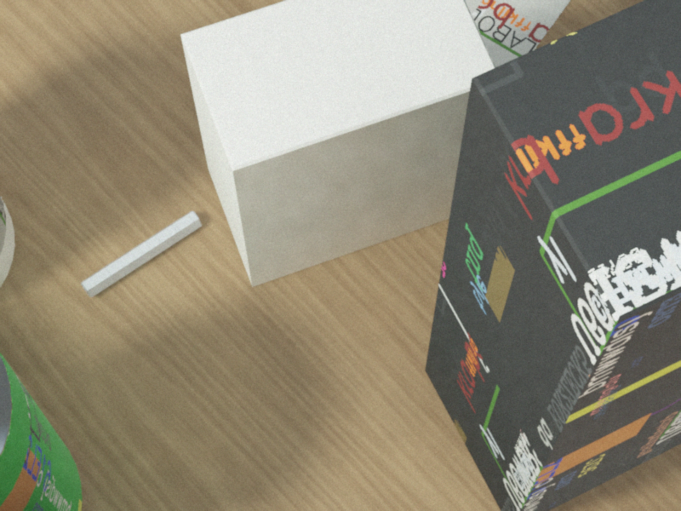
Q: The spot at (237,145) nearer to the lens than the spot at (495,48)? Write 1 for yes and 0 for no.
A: 1
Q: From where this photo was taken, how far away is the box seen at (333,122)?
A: About 44.9 centimeters.
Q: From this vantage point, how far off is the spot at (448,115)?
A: About 46.4 centimeters.
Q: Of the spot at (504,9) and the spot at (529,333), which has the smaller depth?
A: The spot at (529,333).
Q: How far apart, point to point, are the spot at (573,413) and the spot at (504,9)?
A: About 24.4 centimeters.
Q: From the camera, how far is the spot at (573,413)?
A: About 37.1 centimeters.
